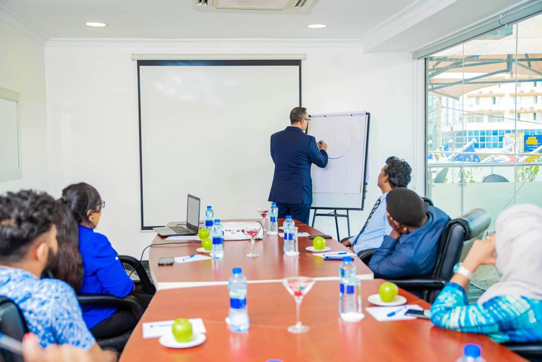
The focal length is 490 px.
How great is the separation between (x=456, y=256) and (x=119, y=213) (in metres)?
4.31

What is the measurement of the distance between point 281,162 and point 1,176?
2.62 metres

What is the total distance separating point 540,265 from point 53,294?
4.82ft

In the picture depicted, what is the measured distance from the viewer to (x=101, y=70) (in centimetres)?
574

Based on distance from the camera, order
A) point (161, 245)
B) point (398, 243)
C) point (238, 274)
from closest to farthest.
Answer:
point (238, 274) → point (398, 243) → point (161, 245)

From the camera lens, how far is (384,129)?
6.05 metres

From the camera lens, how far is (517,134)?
4.26 meters

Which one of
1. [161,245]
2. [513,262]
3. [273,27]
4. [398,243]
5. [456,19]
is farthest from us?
[273,27]

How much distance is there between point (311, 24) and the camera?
5112 mm

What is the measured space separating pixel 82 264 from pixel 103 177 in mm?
3669

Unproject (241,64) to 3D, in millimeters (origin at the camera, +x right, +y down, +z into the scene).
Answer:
(-350, -1384, 5884)

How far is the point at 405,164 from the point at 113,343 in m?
2.26

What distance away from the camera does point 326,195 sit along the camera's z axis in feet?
18.8

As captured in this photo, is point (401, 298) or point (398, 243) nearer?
point (401, 298)

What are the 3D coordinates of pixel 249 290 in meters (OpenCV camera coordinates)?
(-0.10, 0.49, 2.20)

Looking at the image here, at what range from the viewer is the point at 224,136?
5929 millimetres

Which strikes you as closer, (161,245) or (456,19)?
(161,245)

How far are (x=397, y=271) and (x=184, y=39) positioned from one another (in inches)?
162

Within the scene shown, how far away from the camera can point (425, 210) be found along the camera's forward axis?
271cm

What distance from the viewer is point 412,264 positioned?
2.58 metres

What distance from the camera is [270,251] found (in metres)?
3.03

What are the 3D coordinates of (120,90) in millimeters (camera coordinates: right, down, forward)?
(-1763, -1063, 5782)

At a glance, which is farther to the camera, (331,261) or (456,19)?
(456,19)
